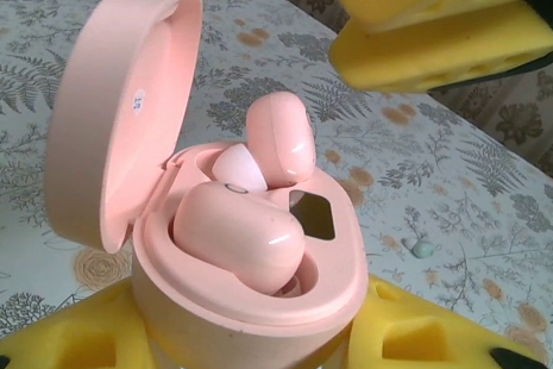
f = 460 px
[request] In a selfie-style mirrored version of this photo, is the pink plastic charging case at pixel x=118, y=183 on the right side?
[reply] Yes.
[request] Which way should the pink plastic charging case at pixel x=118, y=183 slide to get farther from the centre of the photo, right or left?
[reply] Left.
